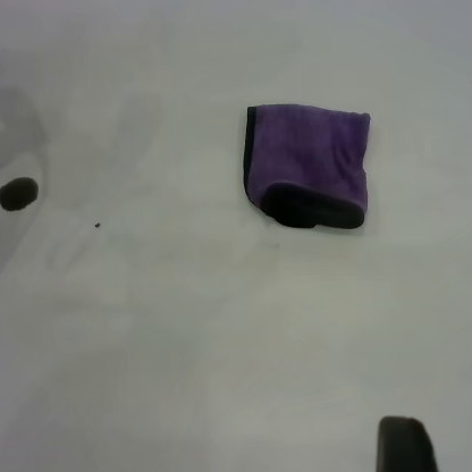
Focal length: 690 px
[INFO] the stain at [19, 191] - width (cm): 3
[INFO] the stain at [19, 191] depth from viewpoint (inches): 24
